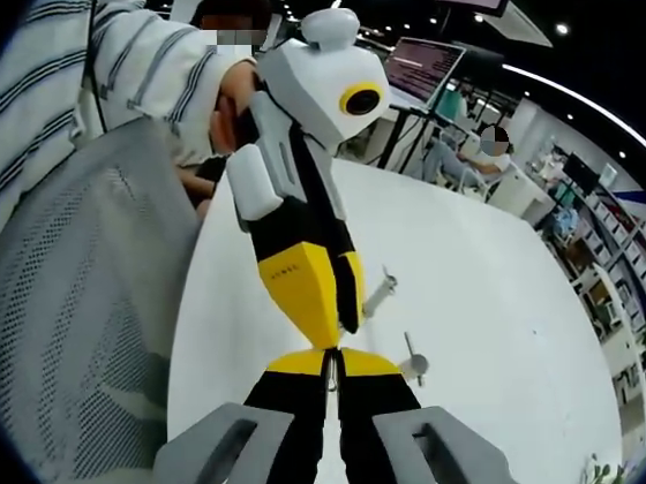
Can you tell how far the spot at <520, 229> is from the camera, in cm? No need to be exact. Approximately 70 cm
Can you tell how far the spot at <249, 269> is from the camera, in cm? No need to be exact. Approximately 27 cm
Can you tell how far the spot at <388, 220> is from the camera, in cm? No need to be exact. Approximately 43 cm
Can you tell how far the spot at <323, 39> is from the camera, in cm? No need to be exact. Approximately 10 cm
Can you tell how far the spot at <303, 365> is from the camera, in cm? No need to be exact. Approximately 9 cm
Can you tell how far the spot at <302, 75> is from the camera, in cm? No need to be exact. Approximately 11 cm
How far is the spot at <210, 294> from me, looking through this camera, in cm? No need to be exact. Approximately 23 cm
